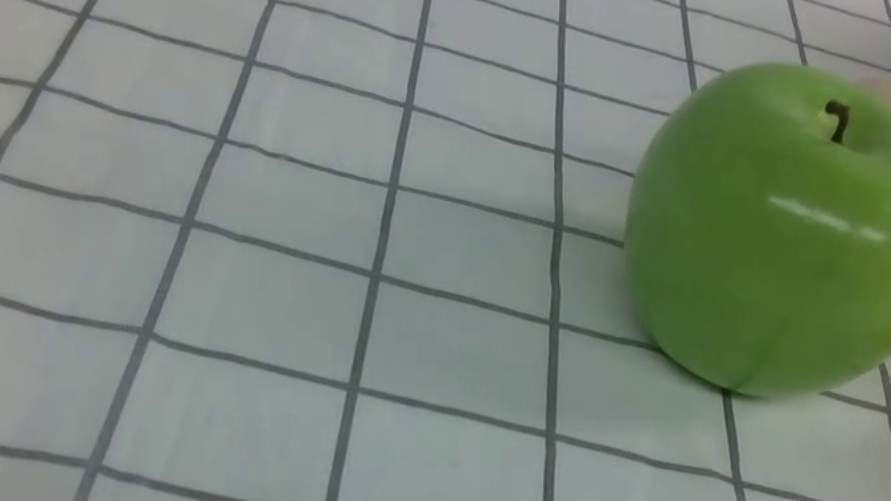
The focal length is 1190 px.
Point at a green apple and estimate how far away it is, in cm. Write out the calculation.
Pixel: (792, 218)
Endpoints: (714, 382), (860, 90)
Size in pixels = √((860 - 714)² + (382 - 90)²) = 326 px
Actual size ≈ 7.7 cm
Depth = focal length × actual size / size in pixels = 1190 × 7.7 / 326 = 28.1 cm
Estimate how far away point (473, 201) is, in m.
0.34
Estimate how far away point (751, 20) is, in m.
0.46
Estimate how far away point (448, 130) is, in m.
0.36
